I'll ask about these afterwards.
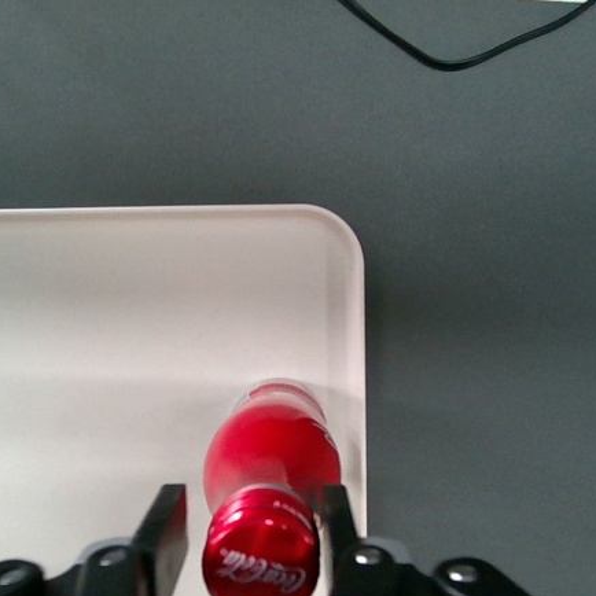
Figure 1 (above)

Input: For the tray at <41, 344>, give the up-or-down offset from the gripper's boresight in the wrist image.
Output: Up 2.6 cm.
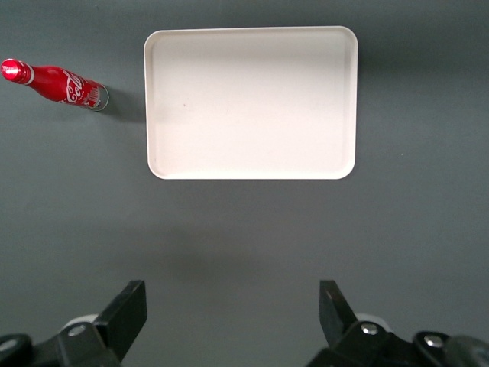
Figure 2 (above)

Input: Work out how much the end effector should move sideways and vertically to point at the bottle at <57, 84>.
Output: Left 27.4 cm, then up 16.4 cm.
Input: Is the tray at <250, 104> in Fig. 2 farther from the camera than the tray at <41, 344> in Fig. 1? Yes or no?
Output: Yes.
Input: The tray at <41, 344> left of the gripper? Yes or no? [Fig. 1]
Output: Yes.
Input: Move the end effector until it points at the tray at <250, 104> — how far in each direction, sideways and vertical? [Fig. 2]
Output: Right 1.3 cm, then up 14.8 cm.
